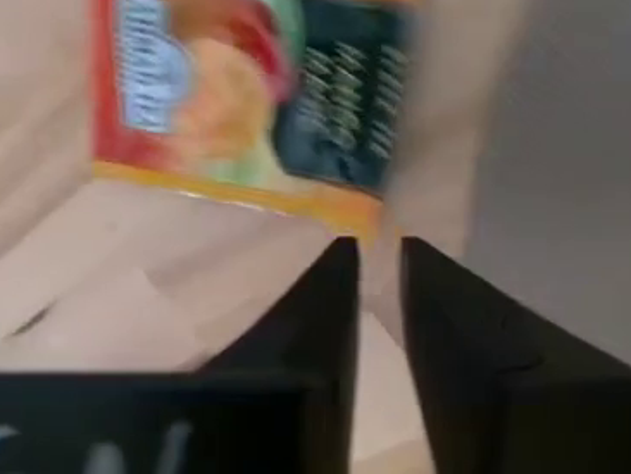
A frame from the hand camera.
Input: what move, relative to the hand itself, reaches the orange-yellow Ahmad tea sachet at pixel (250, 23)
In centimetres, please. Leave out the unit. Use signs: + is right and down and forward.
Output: (-2.8, -4.3, 3.2)
